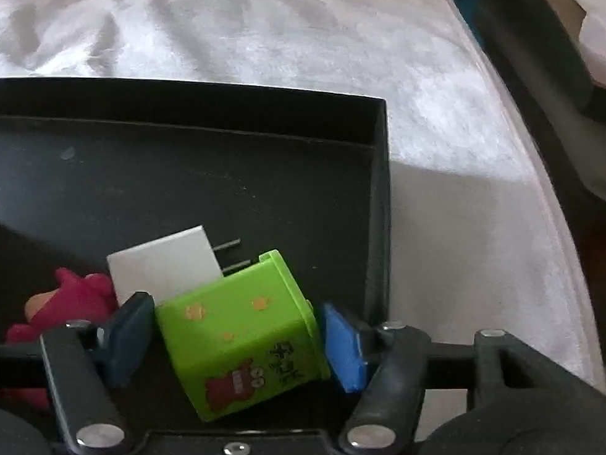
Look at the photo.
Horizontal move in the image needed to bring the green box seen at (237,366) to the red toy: left.
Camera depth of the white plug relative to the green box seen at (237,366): farther.
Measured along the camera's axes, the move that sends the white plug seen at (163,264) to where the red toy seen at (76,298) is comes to 0.033 meters to the left, 0.012 meters down and 0.021 meters back.
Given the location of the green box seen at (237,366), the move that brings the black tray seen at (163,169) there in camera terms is 0.043 meters to the right, 0.063 meters down and 0.139 meters back.
